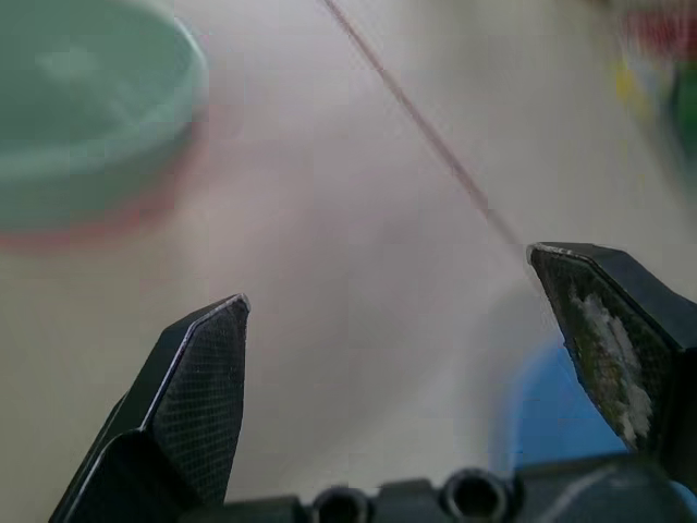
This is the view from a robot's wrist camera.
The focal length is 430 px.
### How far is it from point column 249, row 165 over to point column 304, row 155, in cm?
about 2.9cm

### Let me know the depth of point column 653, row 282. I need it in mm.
about 70mm

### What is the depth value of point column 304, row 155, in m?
about 0.216m

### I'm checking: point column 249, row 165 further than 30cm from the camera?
no

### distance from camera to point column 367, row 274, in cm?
about 20.7cm

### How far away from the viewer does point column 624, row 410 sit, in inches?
about 2.8in

